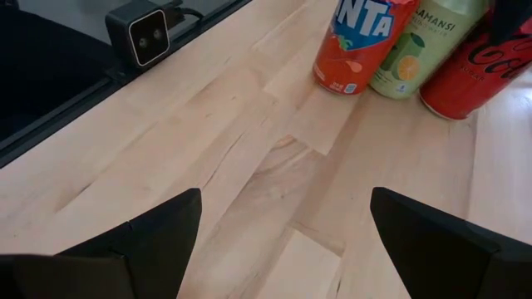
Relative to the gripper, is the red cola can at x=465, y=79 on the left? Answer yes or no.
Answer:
no
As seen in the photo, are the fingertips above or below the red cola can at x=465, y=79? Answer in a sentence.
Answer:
In the photo, the fingertips are below the red cola can at x=465, y=79.
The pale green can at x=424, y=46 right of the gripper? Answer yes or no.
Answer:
yes
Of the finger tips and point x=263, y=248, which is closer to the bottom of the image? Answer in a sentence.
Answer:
Point x=263, y=248 is closer to the bottom edge than the finger tips.
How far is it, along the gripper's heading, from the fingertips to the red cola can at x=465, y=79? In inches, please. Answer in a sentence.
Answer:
For the fingertips to be even with the red cola can at x=465, y=79, the arm must advance 7.3 in.
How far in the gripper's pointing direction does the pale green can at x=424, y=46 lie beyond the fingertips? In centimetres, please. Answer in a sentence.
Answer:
The gripper's remaining advance to be level with the pale green can at x=424, y=46 is 17.7 cm.
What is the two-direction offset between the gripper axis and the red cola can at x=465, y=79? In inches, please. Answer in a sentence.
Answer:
The sideways and vertical offset from the gripper's axis to the red cola can at x=465, y=79 is 7.7 in right and 1.1 in up.
